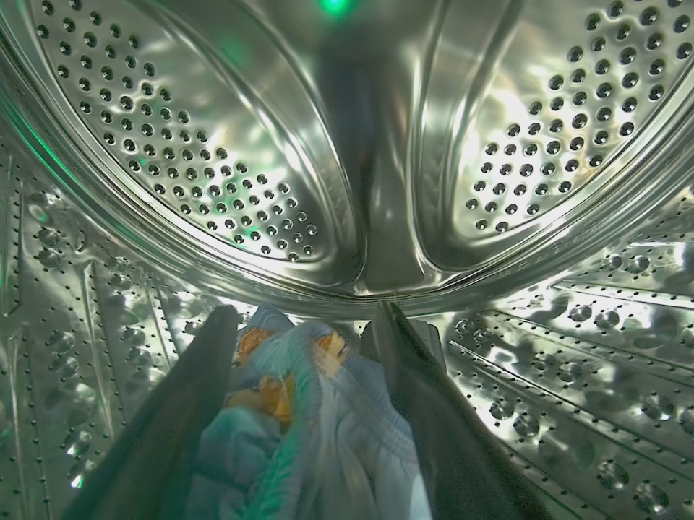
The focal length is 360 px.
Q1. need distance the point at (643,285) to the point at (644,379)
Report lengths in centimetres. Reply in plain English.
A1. Around 6.2cm, point to point.

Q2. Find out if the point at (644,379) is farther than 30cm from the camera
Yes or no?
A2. No

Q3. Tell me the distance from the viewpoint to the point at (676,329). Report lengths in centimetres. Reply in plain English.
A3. I'd say 20.7cm.

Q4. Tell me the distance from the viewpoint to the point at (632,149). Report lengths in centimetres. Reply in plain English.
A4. Close to 25.0cm.

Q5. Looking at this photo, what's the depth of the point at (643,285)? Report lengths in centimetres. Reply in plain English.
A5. About 23.4cm.

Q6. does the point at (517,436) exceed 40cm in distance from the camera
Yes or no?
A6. No

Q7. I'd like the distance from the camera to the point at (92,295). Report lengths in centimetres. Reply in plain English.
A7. 24.1cm, roughly.

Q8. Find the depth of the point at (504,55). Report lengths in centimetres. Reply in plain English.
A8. I'd estimate 21.9cm.

